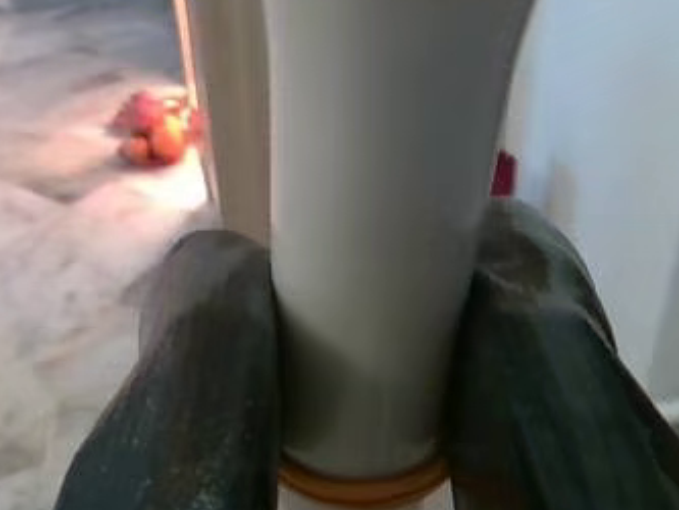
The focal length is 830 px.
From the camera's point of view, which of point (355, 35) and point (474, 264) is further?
point (474, 264)

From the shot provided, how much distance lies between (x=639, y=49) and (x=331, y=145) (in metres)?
0.927

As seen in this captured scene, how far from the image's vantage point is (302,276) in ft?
0.260

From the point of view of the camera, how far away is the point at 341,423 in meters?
0.087

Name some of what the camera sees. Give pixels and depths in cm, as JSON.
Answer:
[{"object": "cream broom handle", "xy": [357, 111], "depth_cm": 6.6}]

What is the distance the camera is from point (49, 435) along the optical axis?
114.9 centimetres

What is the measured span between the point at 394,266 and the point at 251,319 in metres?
0.014

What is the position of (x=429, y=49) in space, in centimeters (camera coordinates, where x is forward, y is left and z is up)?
(6.4, -0.7, 1.6)

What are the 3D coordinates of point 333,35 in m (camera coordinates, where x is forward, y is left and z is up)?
(0.063, 0.000, 0.017)

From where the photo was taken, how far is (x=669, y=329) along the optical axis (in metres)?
0.953

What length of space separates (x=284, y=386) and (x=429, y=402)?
0.61 inches

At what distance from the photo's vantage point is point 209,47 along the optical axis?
43.55 inches

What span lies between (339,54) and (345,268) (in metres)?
0.021

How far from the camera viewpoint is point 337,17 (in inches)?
2.45

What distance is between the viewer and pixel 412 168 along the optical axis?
0.070 meters

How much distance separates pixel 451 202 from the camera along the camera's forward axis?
7.5 centimetres
